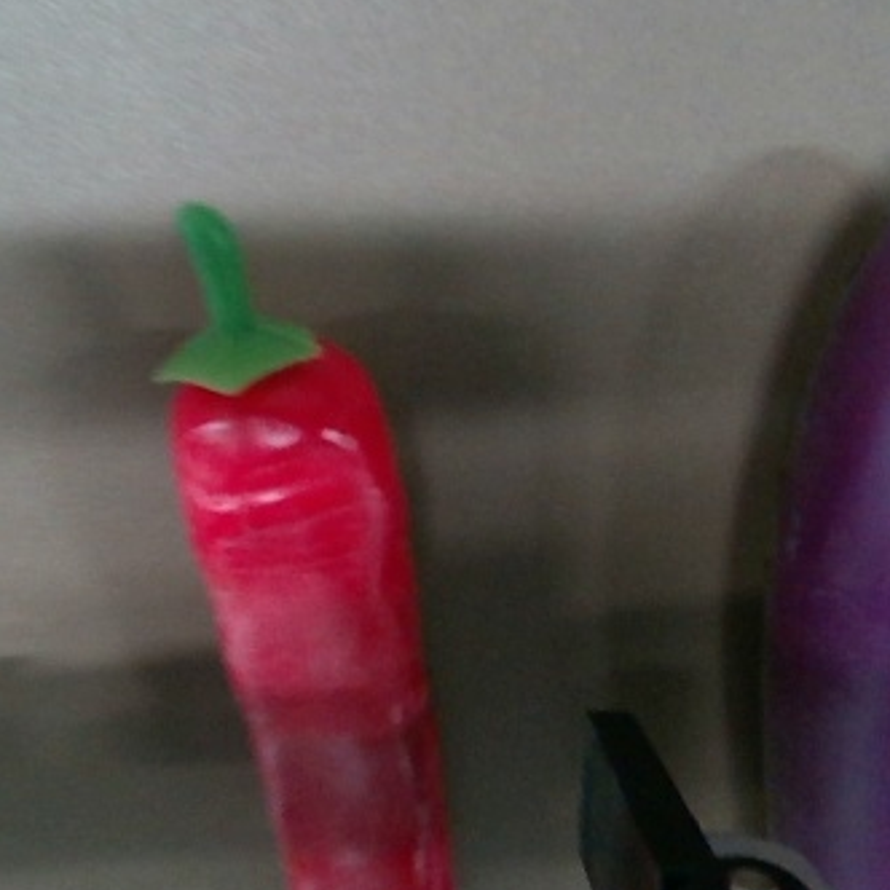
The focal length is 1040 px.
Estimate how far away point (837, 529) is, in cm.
14.8
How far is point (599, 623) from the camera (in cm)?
17.1
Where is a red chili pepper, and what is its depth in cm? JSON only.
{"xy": [312, 593], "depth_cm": 13.8}
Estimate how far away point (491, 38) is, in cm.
15.1
